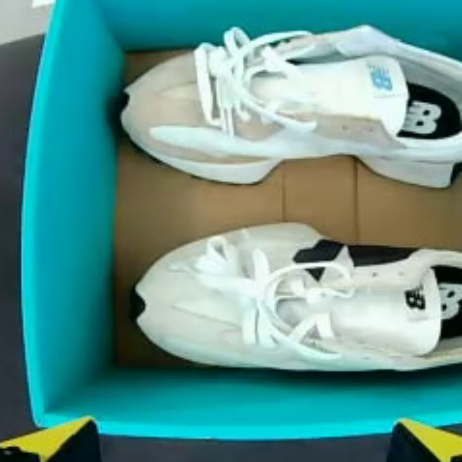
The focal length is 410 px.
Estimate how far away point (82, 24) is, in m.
0.226
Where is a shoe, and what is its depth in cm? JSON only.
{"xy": [277, 296], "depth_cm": 24.6}
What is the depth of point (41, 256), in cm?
20.6
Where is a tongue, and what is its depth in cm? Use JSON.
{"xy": [366, 87], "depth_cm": 24.0}
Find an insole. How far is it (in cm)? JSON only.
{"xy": [435, 116], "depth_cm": 28.8}
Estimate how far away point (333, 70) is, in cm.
24.7
